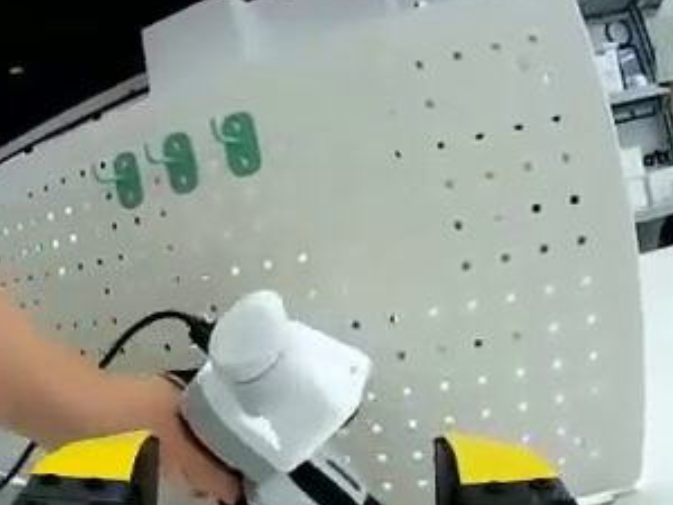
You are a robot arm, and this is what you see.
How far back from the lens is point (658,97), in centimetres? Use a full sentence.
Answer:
Along the camera's viewing axis, point (658,97) is 213.3 centimetres out.
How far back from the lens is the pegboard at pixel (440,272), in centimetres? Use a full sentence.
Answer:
Along the camera's viewing axis, the pegboard at pixel (440,272) is 29.8 centimetres out.
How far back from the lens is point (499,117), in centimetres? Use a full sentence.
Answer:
Along the camera's viewing axis, point (499,117) is 27.6 centimetres out.
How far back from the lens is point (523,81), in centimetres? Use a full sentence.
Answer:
Along the camera's viewing axis, point (523,81) is 26.8 centimetres out.
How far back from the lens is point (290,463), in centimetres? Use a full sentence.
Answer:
Along the camera's viewing axis, point (290,463) is 20.0 centimetres out.
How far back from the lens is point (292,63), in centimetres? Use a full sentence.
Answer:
Along the camera's viewing axis, point (292,63) is 30.2 centimetres out.
